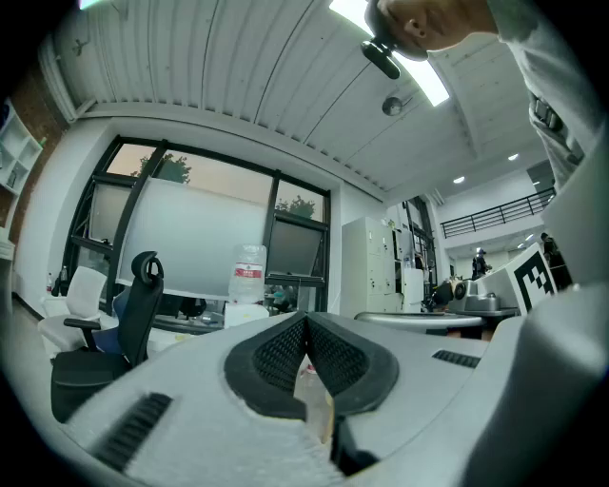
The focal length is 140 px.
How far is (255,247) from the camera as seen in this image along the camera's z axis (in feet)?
3.375

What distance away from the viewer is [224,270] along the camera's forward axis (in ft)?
4.780

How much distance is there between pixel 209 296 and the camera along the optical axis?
1.321 meters

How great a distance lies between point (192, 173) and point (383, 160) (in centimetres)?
273.8

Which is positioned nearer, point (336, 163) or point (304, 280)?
point (304, 280)

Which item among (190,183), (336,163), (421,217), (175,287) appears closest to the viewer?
(175,287)

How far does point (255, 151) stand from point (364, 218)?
5.304ft

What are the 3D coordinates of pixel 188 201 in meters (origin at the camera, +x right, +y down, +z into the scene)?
(-1.353, -0.465, 1.389)

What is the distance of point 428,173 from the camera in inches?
73.99

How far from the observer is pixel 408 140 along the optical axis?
4.771 feet

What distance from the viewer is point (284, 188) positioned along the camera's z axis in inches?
80.51

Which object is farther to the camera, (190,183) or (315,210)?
(315,210)

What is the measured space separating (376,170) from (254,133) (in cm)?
197.2

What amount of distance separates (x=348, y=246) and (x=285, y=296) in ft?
5.448

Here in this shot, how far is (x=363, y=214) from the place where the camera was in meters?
2.268

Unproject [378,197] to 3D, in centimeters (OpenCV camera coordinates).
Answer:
(145.1, -85.1, 256.8)

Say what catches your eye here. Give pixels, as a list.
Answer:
- black office chair [139,305]

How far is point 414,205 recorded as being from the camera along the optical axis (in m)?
4.703
